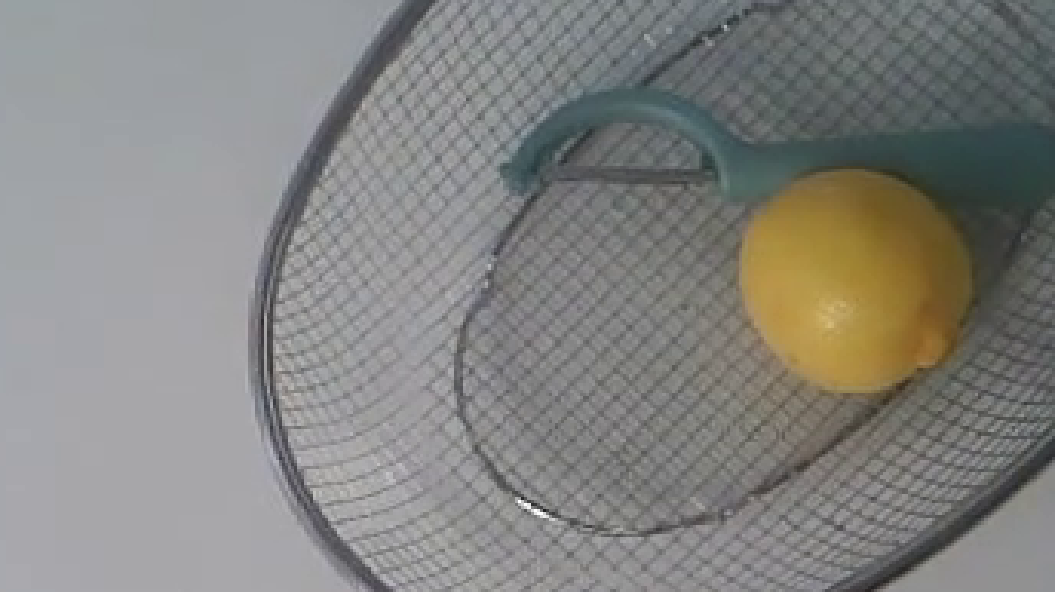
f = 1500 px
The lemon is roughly 6 cm across.
